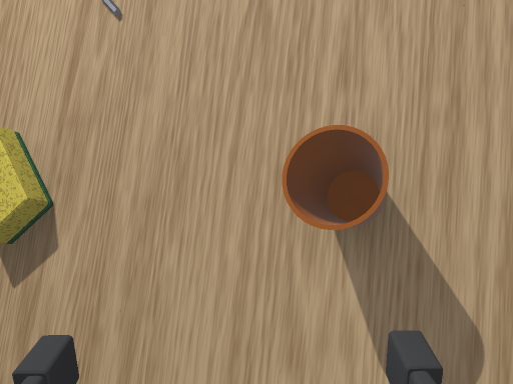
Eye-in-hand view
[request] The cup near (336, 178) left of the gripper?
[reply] No.
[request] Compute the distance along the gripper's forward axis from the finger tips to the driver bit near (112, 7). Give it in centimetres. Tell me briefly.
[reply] About 38.0 cm.
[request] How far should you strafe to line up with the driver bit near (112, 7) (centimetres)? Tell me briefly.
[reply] Estimate: 14.5 cm left.
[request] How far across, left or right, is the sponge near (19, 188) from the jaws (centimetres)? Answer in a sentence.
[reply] That's 22.3 cm left.
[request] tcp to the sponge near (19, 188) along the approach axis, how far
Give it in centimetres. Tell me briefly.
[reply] 29.3 cm or so.
